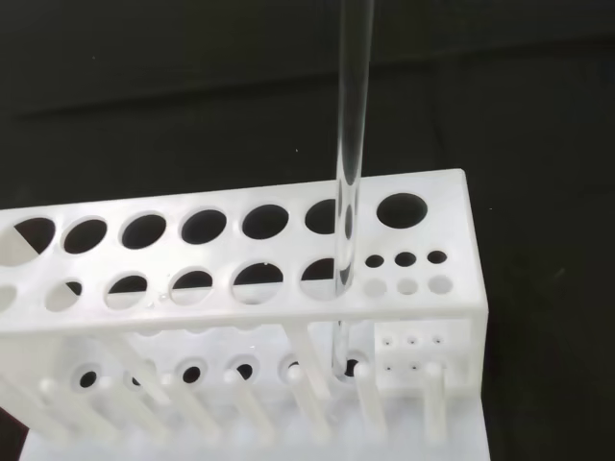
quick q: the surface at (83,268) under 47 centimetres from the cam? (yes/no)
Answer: yes
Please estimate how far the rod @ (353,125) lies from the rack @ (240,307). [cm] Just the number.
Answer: 10
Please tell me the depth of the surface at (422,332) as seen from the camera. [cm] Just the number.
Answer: 29
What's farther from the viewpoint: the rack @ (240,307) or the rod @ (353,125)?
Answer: rack
